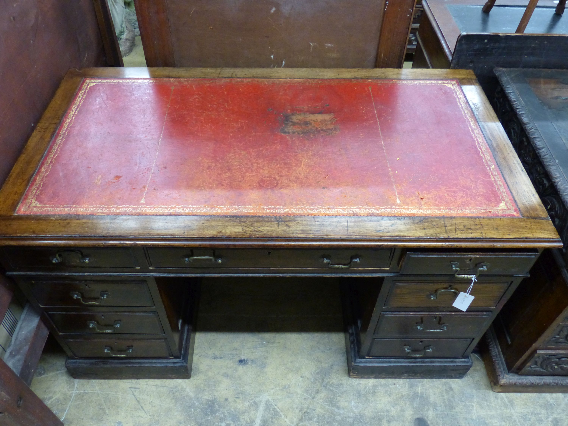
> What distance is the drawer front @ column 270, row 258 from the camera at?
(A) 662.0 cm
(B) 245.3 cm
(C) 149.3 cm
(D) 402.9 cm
(C) 149.3 cm
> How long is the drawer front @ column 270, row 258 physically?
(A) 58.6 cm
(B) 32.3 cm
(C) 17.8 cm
(A) 58.6 cm
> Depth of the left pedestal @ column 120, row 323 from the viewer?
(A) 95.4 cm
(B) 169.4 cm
(B) 169.4 cm
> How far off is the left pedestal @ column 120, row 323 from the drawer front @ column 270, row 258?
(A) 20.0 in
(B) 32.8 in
(A) 20.0 in
